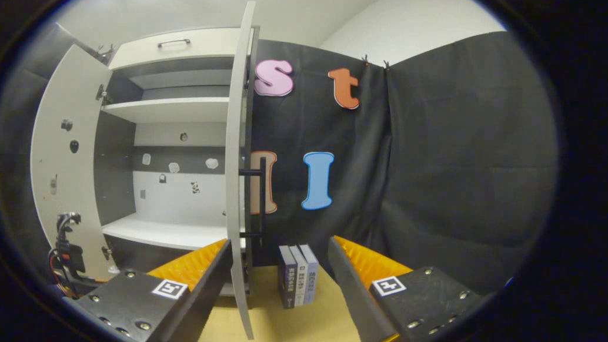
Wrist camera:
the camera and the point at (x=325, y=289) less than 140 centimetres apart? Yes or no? yes
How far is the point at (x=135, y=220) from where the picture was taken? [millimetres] Looks like 495 millimetres.
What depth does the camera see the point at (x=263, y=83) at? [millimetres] The point at (x=263, y=83) sits about 793 millimetres away.
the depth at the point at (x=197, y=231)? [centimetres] 58.3 centimetres.
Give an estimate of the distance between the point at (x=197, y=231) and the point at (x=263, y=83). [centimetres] Close to 78.8 centimetres.
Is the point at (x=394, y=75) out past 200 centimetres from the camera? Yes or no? no
